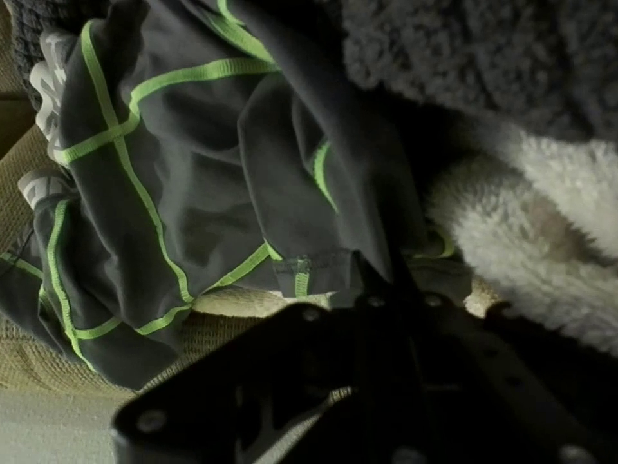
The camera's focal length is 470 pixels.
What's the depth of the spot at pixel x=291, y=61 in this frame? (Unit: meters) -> 0.153 m.
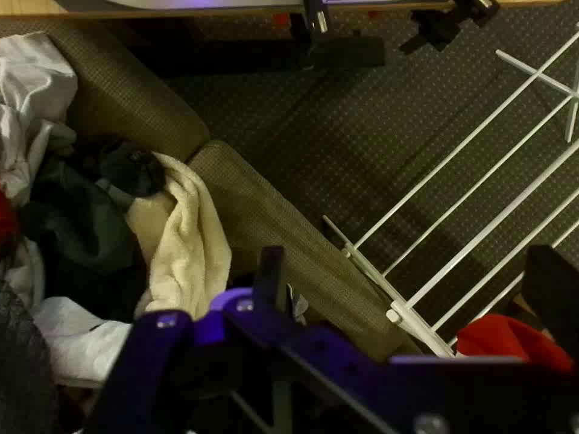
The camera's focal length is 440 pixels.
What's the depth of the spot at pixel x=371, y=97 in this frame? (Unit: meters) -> 1.301 m.
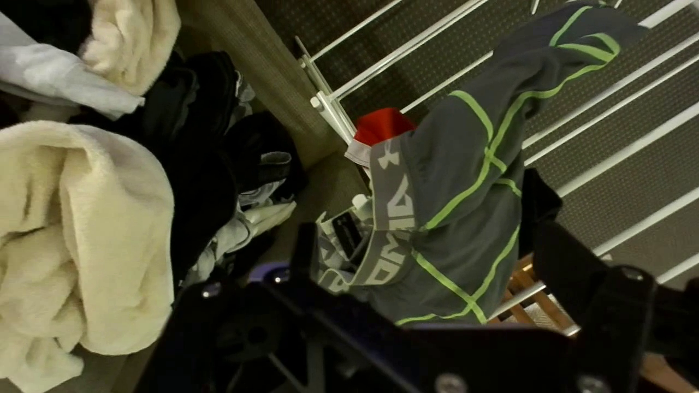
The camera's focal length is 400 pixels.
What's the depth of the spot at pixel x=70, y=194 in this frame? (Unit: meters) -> 0.456 m.
